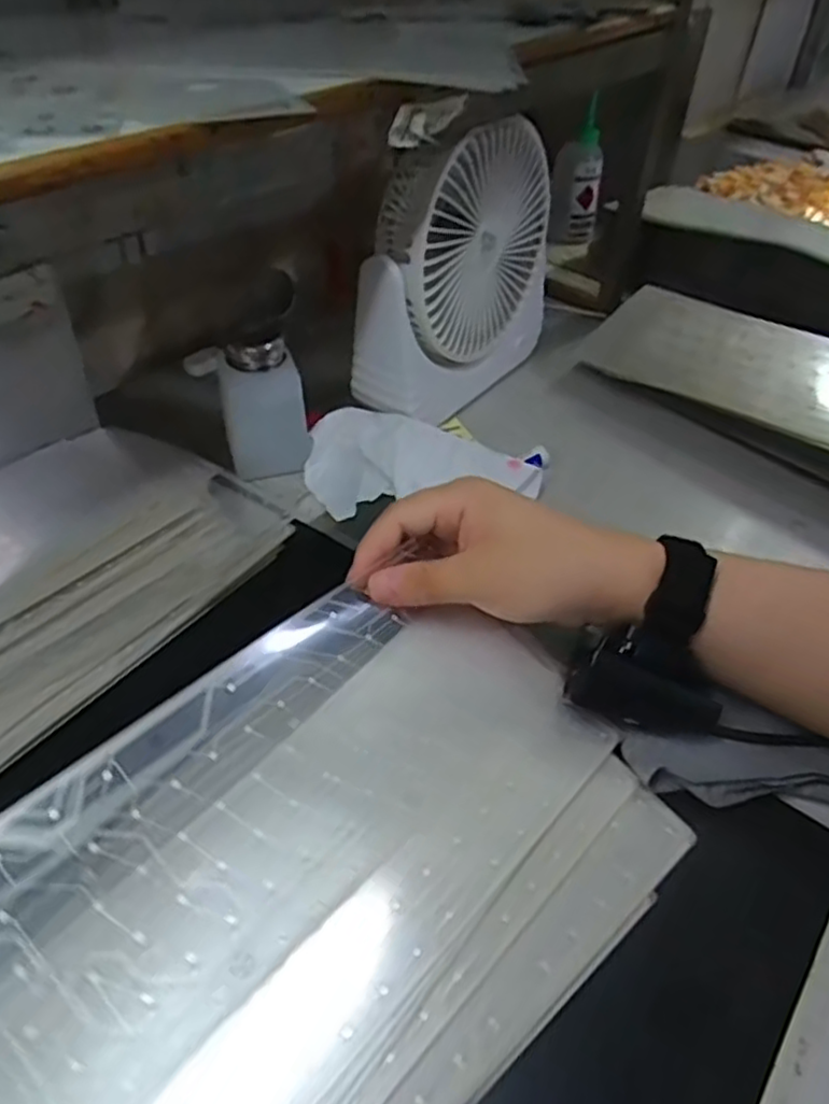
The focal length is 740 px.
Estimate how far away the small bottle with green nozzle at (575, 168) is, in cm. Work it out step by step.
Endpoints: (596, 92), (576, 245)
Actual size: about 16.9 cm
Size in pixels = sqrt((596 - 576)^2 + (245 - 92)^2) = 154 px
Depth = focal length * actual size / size in pixels = 740 * 16.9 / 154 = 81.2 cm
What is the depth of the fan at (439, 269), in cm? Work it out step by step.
Endpoints: (466, 134), (445, 420)
Actual size: about 21.6 cm
Size in pixels = sqrt((466 - 445)^2 + (420 - 134)^2) = 287 px
Depth = focal length * actual size / size in pixels = 740 * 21.6 / 287 = 55.7 cm
